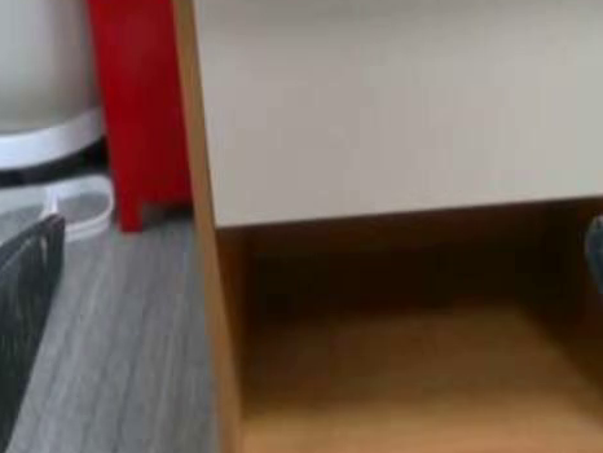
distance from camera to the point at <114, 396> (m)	0.74
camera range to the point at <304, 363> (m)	0.66
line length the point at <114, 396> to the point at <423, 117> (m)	0.49
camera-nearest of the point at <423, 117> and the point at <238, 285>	point at <423, 117>
